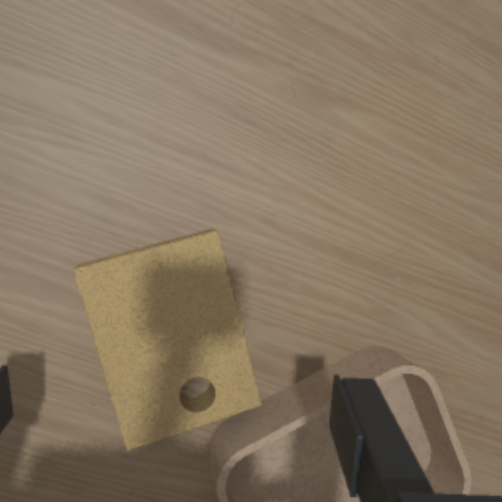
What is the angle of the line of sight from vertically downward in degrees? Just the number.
15
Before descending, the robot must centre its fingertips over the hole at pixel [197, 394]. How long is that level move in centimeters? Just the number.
2.0
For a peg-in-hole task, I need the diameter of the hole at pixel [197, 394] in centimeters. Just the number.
1.5
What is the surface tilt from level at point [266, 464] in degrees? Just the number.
0
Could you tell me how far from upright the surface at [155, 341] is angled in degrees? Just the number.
90
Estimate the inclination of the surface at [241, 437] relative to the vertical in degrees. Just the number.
1
